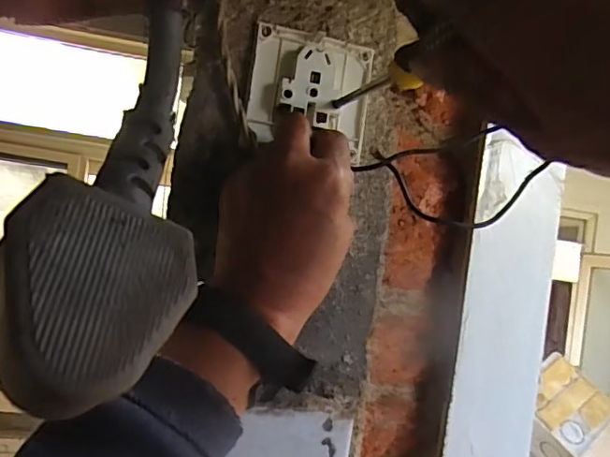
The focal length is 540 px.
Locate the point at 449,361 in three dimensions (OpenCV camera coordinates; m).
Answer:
(0.110, 0.101, 0.415)

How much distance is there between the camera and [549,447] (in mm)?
467

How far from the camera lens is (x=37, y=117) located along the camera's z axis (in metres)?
2.319

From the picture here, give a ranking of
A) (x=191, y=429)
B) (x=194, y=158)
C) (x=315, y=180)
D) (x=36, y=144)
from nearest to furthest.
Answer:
(x=191, y=429)
(x=315, y=180)
(x=194, y=158)
(x=36, y=144)

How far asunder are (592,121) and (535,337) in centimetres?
31.2

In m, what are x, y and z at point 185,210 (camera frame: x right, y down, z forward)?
(-0.080, -0.012, 0.366)

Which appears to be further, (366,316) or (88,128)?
(88,128)

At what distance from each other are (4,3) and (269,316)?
2477 mm

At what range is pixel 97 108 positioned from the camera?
243.7cm

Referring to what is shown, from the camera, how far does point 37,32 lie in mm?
2334

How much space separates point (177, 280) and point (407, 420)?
37.7 centimetres

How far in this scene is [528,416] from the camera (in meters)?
0.431

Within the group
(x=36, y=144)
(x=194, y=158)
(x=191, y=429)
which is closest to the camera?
(x=191, y=429)

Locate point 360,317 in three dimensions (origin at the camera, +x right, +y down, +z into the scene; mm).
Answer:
(40, 65, 396)

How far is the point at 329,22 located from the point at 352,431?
29.5 centimetres

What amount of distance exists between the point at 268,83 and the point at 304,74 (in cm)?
2.6

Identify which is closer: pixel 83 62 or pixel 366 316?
pixel 366 316

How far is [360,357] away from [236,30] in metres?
0.248

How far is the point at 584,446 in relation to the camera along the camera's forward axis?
45.4 centimetres

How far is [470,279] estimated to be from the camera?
1.356ft

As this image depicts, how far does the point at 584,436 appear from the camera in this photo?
0.457 m

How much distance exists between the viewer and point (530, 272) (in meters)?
0.434

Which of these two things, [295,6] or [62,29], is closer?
[295,6]
